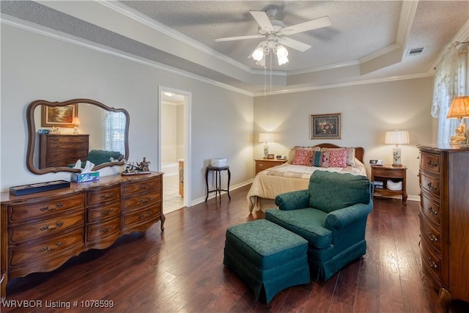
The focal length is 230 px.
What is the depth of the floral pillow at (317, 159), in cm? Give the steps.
Opposite edges: (318, 150), (316, 166)
True size: about 35.7 cm
Size in pixels = sqrt((318 - 316)^2 + (166 - 150)^2) = 16 px
Distance = focal length * true size / size in pixels = 230 * 35.7 / 16 = 513.2 cm
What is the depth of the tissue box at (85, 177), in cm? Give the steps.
Opposite edges: (71, 178), (99, 175)
True size: about 34.6 cm
Size in pixels = sqrt((99 - 71)^2 + (178 - 175)^2) = 28 px
Distance = focal length * true size / size in pixels = 230 * 34.6 / 28 = 284.2 cm
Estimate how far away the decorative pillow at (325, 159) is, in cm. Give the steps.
Opposite edges: (326, 150), (324, 167)
True size: about 36.8 cm
Size in pixels = sqrt((326 - 324)^2 + (167 - 150)^2) = 17 px
Distance = focal length * true size / size in pixels = 230 * 36.8 / 17 = 497.9 cm
